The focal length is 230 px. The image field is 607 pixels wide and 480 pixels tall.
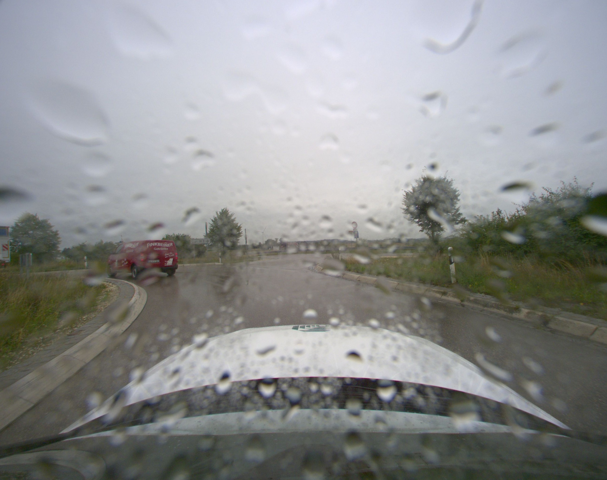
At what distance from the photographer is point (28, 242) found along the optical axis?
79.5 feet

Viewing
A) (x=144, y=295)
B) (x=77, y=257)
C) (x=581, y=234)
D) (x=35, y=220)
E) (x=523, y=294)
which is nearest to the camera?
(x=523, y=294)

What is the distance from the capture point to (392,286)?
7184mm

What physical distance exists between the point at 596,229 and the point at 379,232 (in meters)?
12.2

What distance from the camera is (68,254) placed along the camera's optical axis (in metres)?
29.3

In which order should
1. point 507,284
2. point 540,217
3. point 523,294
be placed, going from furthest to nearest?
point 540,217
point 507,284
point 523,294

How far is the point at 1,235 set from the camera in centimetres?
1531

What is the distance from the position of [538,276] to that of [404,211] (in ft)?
33.8

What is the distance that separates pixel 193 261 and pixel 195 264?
195 inches

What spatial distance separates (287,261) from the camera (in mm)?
20463

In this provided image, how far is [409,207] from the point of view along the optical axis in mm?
15468

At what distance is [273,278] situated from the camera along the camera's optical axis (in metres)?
10.1

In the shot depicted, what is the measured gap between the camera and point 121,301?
5856 millimetres

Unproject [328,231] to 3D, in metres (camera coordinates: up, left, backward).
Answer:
(0.49, -1.56, -16.81)

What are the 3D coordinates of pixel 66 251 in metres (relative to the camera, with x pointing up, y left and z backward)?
(-1.64, 30.92, -29.05)

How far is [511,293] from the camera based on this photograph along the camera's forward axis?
5.08 m

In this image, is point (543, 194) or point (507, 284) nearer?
point (507, 284)

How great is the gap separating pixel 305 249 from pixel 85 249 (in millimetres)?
29556

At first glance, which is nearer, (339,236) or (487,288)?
(487,288)

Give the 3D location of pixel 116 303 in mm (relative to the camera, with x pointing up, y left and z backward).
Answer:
(-1584, 4713, -5611)

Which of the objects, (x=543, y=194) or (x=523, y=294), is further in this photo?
(x=543, y=194)

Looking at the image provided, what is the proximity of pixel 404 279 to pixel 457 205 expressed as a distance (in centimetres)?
968

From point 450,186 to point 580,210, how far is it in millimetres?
5802
